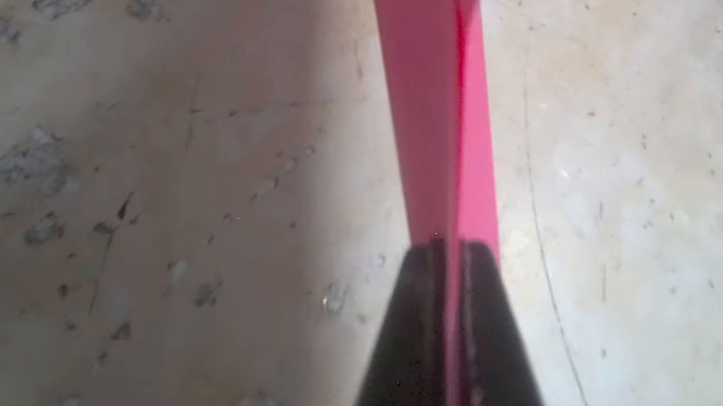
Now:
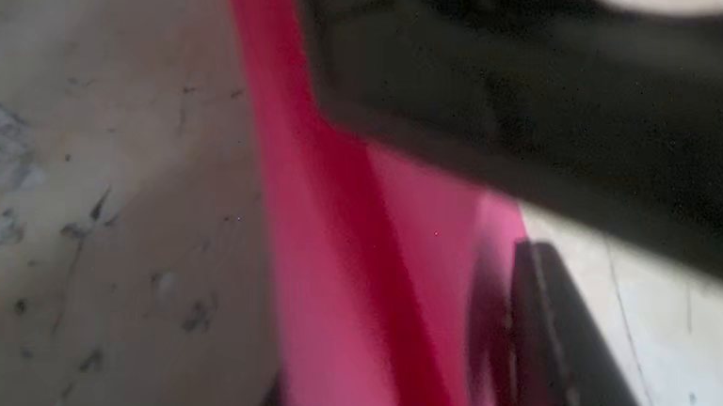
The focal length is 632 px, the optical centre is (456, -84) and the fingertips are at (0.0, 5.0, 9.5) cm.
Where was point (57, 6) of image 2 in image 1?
[83, 42]
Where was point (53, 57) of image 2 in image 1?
[81, 85]
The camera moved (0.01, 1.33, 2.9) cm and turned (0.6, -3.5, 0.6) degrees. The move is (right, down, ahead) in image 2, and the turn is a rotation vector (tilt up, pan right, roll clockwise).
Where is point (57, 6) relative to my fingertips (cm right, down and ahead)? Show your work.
In image 1: (83, 42)
Lens distortion: small
With the camera's turn undone = (83, 42) rotated by (-0.6, 3.5, -0.6) degrees = (134, 48)
Parallax in x = 134 - 57 = 77 px
Pixels from centre = 134 - 456 = -322 px
Depth = (focal length · move right - pixels from centre · move ahead) / parallax = (632 · 0.01 - (-322) · 2.9) / 77 = (6.32 - (-933.8)) / 77 = 940.12 / 77 = 12.2 cm
Right of the camera = (x - centre x) · depth / focal length = (57 - 456) · 12.2 / 632 = -7.7 cm
Down from the camera = (y - centre y) · depth / focal length = (6 - (-84)) · 12.2 / 632 = 1.7 cm
Offset = (right, down, depth) - fingertips = (-7.7, 1.7, 12.2) - (0.0, 5.0, 9.5) = (-7.7, -3.3, 2.7) cm
Is that point where the fingertips would close? no
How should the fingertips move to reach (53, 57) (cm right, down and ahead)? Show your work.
In image 1: (81, 85)
Lens distortion: small
With the camera's turn undone = (81, 85) rotated by (-0.6, 3.5, -0.6) degrees = (132, 90)
Parallax in x = 132 - 53 = 79 px
Pixels from centre = 132 - 456 = -324 px
Depth = (focal length · move right - pixels from centre · move ahead) / parallax = (632 · 0.01 - (-324) · 2.9) / 79 = (6.32 - (-939.6)) / 79 = 945.92 / 79 = 12.0 cm
Right of the camera ≈ -7.7 cm
Down from the camera ≈ 2.5 cm
Offset = (right, down, depth) - fingertips = (-7.7, 2.5, 12.0) - (0.0, 5.0, 9.5) = (-7.7, -2.5, 2.5) cm
Is that point where the fingertips would close? no
